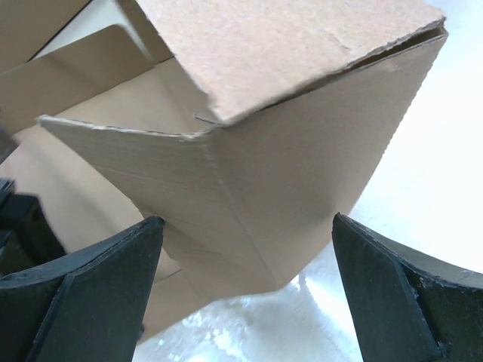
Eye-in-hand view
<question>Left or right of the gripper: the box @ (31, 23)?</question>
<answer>left</answer>
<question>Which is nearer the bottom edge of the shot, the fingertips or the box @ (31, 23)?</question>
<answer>The fingertips.</answer>
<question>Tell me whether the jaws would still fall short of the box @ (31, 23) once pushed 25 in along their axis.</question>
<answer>No.</answer>
